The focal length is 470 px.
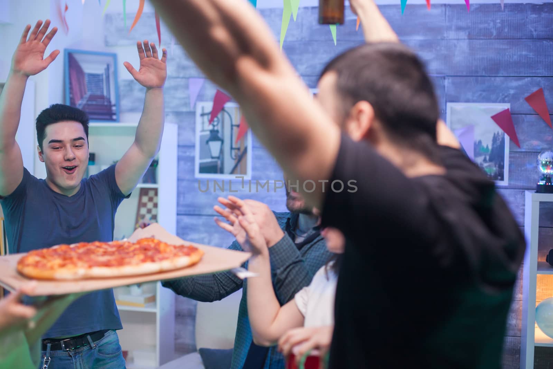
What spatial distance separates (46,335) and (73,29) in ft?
8.04

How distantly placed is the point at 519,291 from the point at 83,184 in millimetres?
2760

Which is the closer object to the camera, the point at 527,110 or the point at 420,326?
the point at 420,326

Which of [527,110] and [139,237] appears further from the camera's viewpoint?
[527,110]

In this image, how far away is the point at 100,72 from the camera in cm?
349

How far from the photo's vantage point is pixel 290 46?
3.32 meters

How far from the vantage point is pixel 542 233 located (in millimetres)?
3104

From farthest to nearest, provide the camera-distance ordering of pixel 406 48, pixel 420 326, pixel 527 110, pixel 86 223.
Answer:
pixel 527 110 > pixel 86 223 > pixel 406 48 > pixel 420 326

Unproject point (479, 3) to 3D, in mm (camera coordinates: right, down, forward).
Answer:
(1345, -1193, 3105)

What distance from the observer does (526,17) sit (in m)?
3.07

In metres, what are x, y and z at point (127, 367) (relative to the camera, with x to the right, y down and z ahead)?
(-1.08, 1.33, 3.41)

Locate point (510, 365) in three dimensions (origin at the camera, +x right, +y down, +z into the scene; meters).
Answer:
(1.55, 1.20, 3.12)

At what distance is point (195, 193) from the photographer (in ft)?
11.4

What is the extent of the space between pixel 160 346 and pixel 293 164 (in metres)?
3.13

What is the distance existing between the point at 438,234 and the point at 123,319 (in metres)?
3.53

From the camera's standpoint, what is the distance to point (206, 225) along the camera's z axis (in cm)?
346

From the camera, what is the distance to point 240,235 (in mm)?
1278

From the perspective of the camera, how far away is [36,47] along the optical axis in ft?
5.66

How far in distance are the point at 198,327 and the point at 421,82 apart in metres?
2.97

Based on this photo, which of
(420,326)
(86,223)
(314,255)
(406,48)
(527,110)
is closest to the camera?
(420,326)

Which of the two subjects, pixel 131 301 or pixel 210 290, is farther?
pixel 131 301

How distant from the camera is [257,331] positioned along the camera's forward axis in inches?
48.4

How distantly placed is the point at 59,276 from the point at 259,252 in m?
0.49
